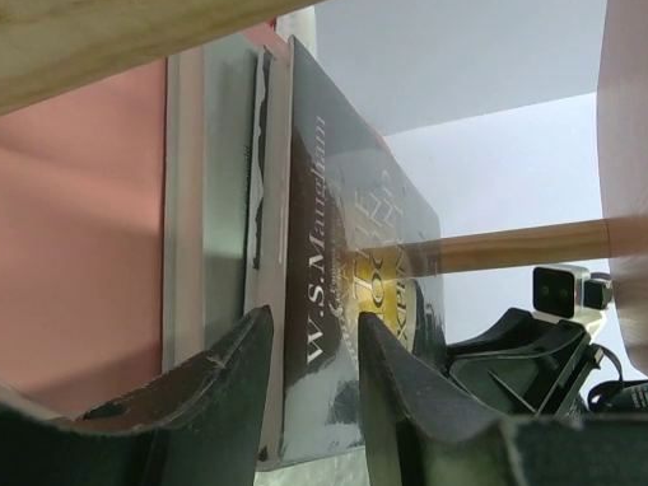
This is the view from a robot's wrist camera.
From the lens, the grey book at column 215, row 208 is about seventeen centimetres away.
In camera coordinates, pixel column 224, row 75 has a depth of eighteen centimetres.
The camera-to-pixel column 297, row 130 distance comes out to twenty centimetres.
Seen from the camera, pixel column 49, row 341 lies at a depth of thirteen centimetres.
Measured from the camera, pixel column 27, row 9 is eight centimetres away.
